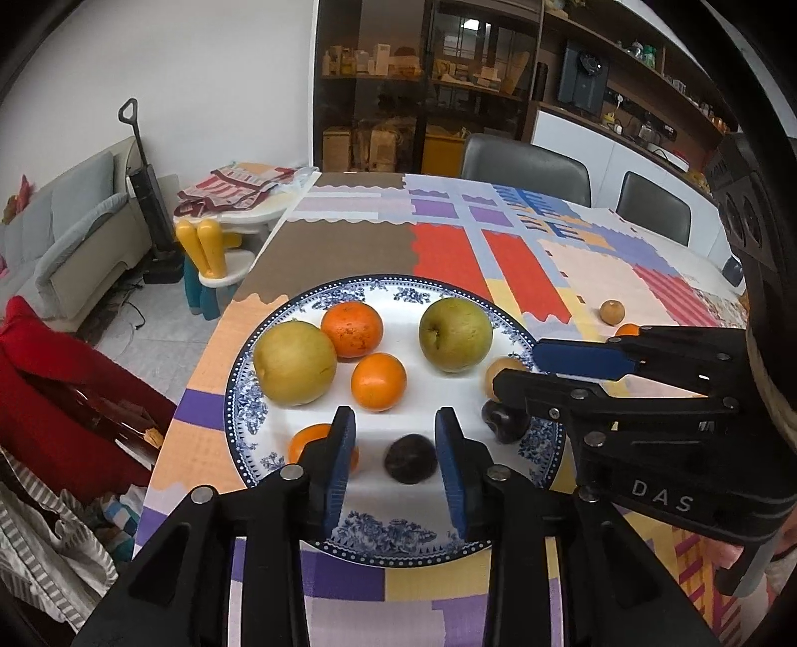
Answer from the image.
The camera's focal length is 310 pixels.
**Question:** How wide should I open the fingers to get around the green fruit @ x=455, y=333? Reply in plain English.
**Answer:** The estimated width of the green fruit @ x=455, y=333 is 0.046 m.

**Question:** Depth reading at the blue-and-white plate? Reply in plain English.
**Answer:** The range from the camera to the blue-and-white plate is 0.126 m.

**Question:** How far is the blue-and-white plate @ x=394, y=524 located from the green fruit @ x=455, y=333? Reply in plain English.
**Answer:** The segment joining the blue-and-white plate @ x=394, y=524 and the green fruit @ x=455, y=333 has a length of 0.109 m.

